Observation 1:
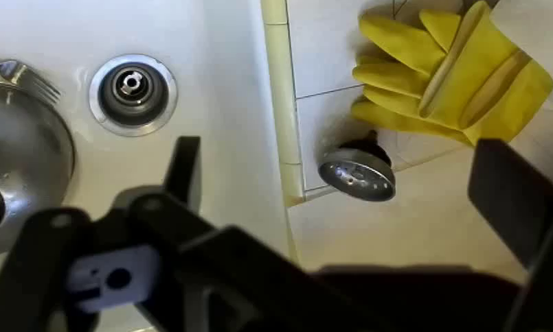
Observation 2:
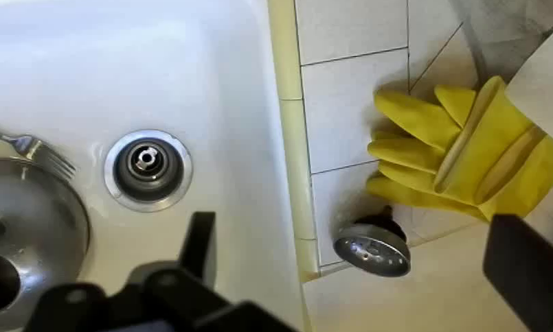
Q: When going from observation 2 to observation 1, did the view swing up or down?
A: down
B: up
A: A
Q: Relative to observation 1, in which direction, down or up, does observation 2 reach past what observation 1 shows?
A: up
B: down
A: A
